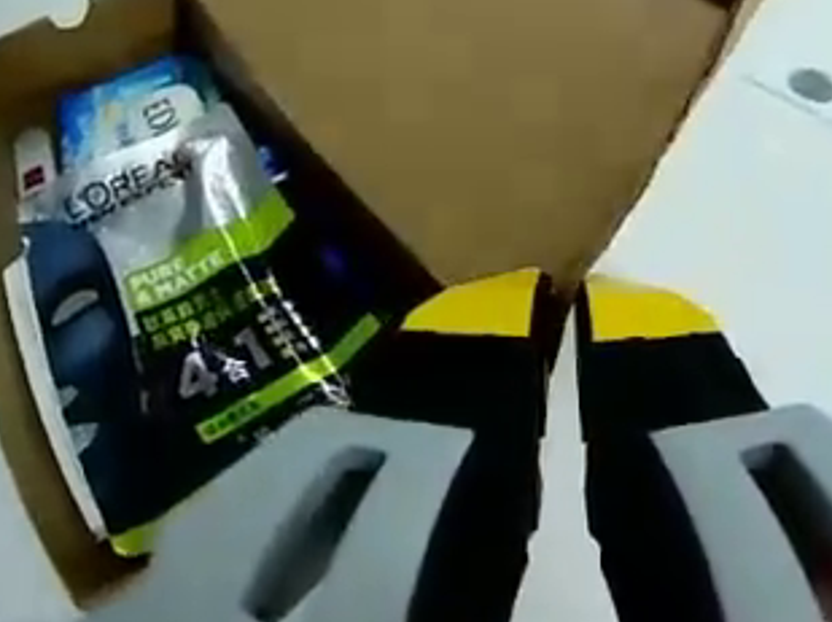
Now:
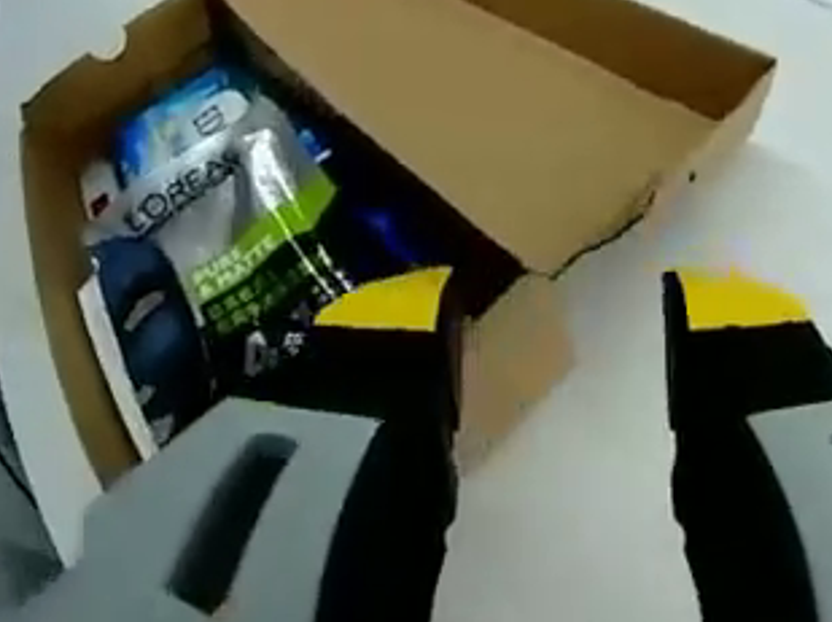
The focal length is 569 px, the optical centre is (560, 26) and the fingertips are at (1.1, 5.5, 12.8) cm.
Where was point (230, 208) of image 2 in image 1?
[177, 214]
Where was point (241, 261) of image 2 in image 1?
[184, 274]
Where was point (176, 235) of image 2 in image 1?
[116, 232]
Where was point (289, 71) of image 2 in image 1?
[256, 82]
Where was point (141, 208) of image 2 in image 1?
[81, 195]
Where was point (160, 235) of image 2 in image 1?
[99, 228]
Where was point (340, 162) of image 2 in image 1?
[297, 189]
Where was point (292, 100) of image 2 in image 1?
[251, 112]
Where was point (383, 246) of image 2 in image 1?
[336, 286]
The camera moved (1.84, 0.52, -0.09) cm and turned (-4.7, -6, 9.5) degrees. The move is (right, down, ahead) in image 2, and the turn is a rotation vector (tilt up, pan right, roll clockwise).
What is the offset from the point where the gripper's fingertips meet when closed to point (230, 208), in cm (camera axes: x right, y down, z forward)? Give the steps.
Match in image 1: (177, 214)
Lens distortion: too large to triangulate
Depth by eye ≈ 19.1 cm
Right of the camera ≈ -13.2 cm
Down from the camera ≈ 7.3 cm
From the fingertips = (right, down, depth) − fingertips = (-13.2, 7.3, 19.1) − (1.1, 5.5, 12.8) = (-14.3, 1.8, 6.3) cm
Between the fingers? no
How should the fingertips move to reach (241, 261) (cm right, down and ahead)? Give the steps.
Match in image 1: (184, 274)
Lens distortion: too large to triangulate
Depth by eye ≈ 17.1 cm
Right of the camera ≈ -11.6 cm
Down from the camera ≈ 8.6 cm
From the fingertips = (right, down, depth) − fingertips = (-11.6, 8.6, 17.1) − (1.1, 5.5, 12.8) = (-12.7, 3.1, 4.3) cm
Between the fingers? no
